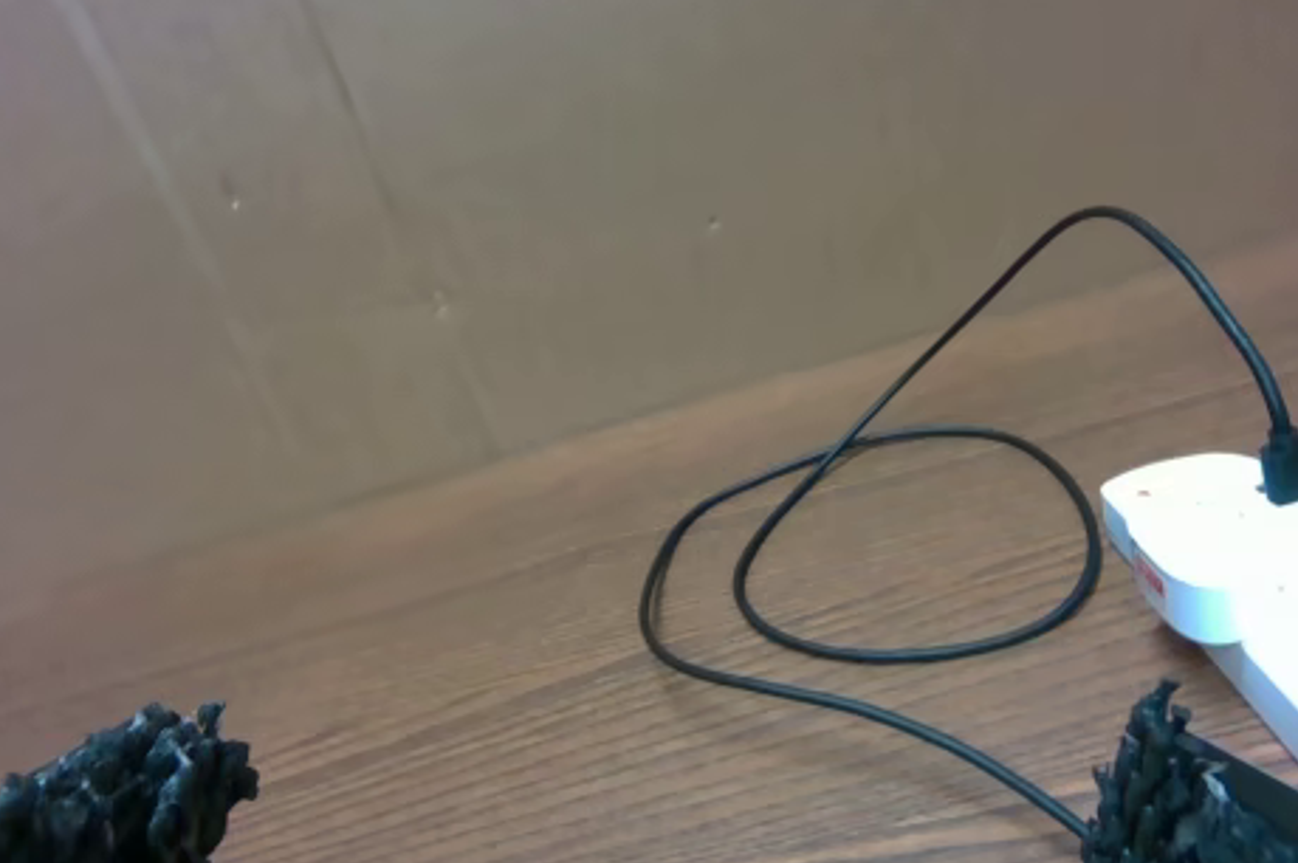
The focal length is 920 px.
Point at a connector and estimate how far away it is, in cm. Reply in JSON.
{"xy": [1288, 455], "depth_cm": 27.5}
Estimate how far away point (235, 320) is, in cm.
61.7
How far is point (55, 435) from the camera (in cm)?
65.5
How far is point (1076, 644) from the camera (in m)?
0.33
